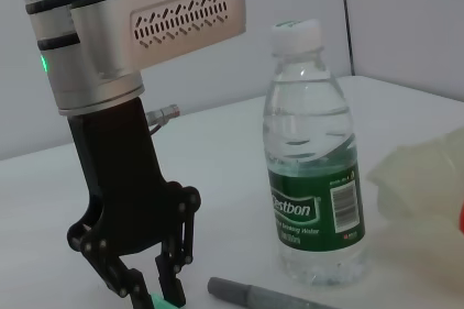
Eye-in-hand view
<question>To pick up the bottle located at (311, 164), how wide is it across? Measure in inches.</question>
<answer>2.4 in</answer>
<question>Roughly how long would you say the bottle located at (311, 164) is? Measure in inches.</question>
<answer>7.0 in</answer>
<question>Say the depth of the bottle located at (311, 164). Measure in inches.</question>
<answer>17.2 in</answer>
